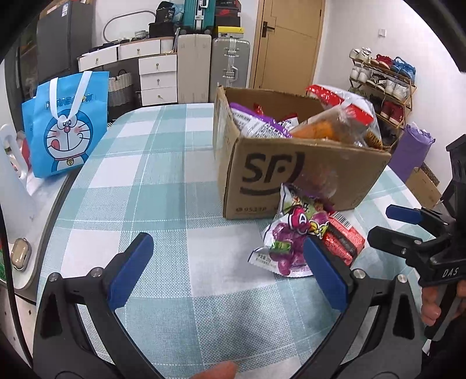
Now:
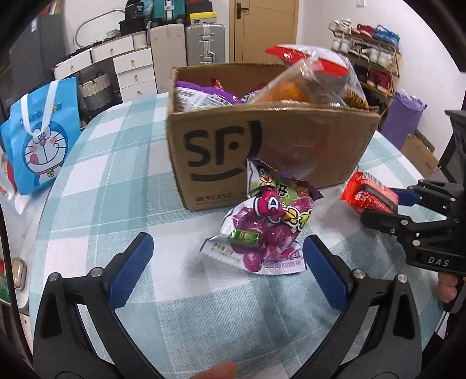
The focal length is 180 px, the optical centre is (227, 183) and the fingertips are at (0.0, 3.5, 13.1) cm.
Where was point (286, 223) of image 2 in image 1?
[310, 233]
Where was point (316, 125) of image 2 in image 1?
[342, 160]
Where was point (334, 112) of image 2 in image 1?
[357, 151]
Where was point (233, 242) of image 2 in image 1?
[271, 252]
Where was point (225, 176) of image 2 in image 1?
[267, 193]
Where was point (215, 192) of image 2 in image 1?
[254, 205]
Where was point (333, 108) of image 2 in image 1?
[357, 147]
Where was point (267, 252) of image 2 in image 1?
[295, 258]
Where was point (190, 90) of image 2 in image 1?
[245, 114]
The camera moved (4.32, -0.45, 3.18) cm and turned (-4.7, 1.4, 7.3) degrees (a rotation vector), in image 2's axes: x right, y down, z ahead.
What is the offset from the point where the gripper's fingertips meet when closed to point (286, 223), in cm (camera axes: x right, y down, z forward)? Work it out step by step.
In image 1: (310, 233)
Lens distortion: too large to triangulate
Depth ≈ 15.4 cm
Right of the camera ≈ 5.3 cm
Down from the camera ≈ 3.6 cm
From the fingertips = (right, down, depth) - fingertips = (5.3, 3.6, 15.4) - (0.0, 3.5, 13.1) = (5.3, 0.1, 2.3) cm
Would closing now pinch that exact spot? no
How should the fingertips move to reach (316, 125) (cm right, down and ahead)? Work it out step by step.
In image 1: (342, 160)
Lens distortion: too large to triangulate
Depth ≈ 14.9 cm
Right of the camera ≈ 8.4 cm
Down from the camera ≈ -5.5 cm
From the fingertips = (right, down, depth) - fingertips = (8.4, -5.5, 14.9) - (0.0, 3.5, 13.1) = (8.4, -9.0, 1.8) cm
Would closing now pinch that exact spot? no
